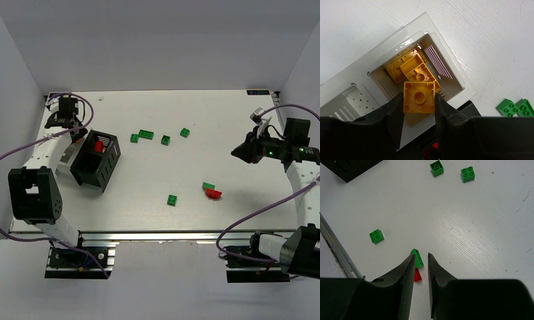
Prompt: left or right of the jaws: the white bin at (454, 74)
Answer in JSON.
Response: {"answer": "right"}

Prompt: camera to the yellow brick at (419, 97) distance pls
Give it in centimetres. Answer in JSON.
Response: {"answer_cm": 14.4}

